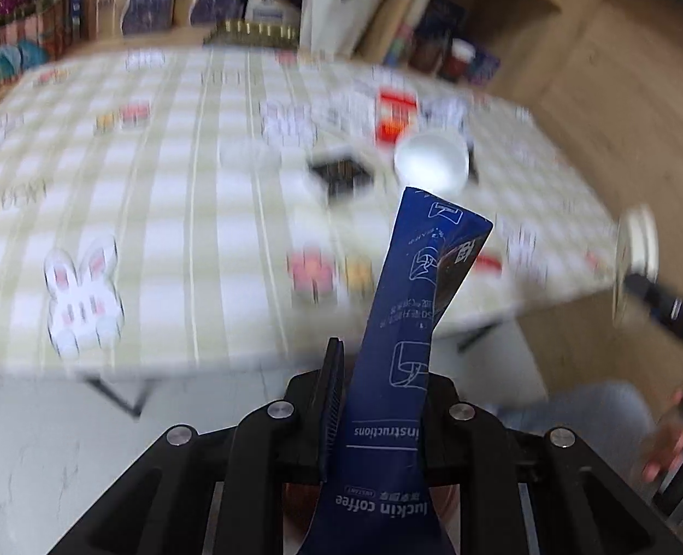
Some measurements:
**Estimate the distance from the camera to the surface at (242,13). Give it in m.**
0.633

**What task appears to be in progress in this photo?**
A gripper is holding a blue coffee packet near a table, apparently to move it.

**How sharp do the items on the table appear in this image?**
They appear blurry.

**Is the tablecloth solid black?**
No, it is not.

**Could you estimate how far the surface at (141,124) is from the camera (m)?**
0.322

